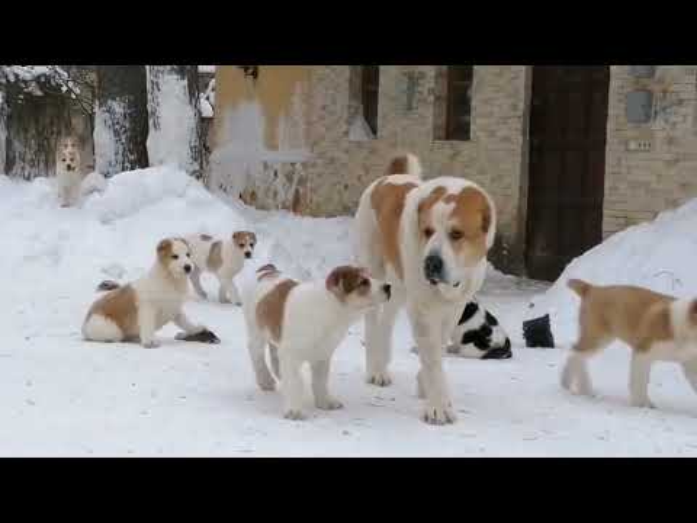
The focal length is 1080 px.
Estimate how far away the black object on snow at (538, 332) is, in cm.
971.9
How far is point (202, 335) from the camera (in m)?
9.188
